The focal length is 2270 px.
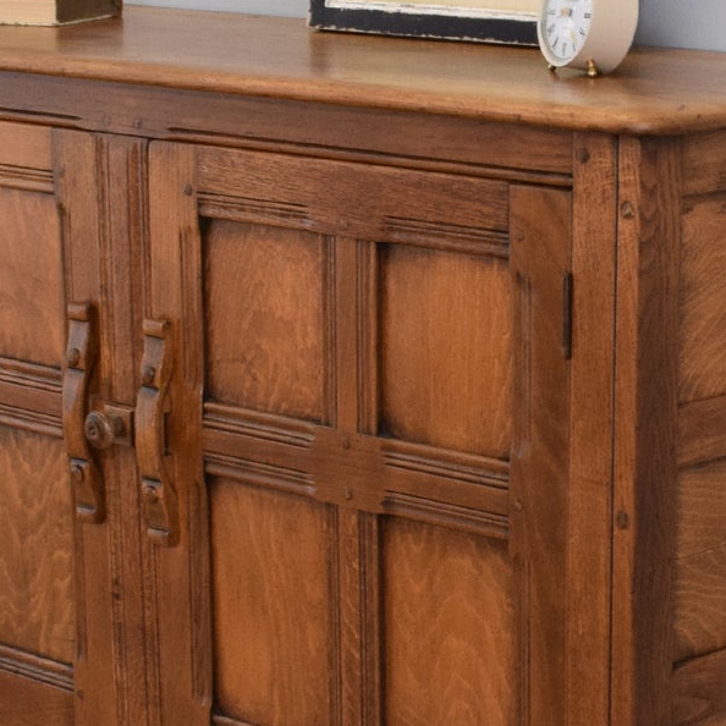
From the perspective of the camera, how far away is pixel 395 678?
2272mm

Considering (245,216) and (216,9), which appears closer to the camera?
(245,216)

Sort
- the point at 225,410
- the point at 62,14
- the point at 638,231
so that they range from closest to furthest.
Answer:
1. the point at 638,231
2. the point at 225,410
3. the point at 62,14

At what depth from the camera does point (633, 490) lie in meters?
2.02

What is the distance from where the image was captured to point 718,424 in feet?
6.89

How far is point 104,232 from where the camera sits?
2.45 m

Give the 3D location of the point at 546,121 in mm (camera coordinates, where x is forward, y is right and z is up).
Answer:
(2008, 161, 211)

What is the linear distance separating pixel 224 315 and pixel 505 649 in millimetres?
467

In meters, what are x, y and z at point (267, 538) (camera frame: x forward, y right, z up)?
(2.36, -0.10, -0.18)

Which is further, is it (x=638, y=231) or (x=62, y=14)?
(x=62, y=14)

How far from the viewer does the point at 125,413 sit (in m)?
2.45

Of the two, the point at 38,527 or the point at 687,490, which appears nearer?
the point at 687,490

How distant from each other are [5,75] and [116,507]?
1.63 feet

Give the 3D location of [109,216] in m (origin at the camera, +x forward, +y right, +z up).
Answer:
(2.45, -0.27, 0.16)

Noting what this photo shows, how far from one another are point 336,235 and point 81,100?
388mm

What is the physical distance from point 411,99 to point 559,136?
16cm

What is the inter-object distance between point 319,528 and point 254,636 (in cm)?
16

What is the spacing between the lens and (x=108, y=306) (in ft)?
8.10

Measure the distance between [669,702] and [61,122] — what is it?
0.92 metres

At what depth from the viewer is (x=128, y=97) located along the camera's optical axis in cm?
240

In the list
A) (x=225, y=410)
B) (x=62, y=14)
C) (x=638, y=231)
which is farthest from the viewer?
(x=62, y=14)

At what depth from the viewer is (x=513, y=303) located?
82.6 inches

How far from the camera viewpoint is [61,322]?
254 cm
